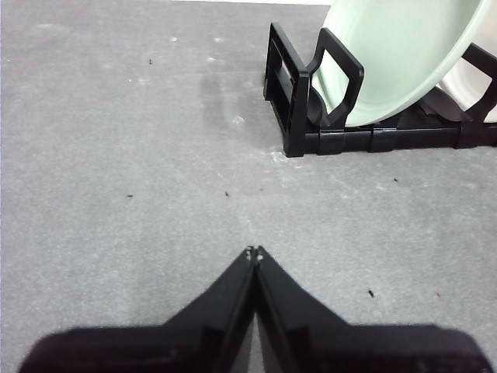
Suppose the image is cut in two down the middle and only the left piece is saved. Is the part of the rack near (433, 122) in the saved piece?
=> No
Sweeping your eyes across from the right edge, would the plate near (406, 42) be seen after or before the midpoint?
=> Before
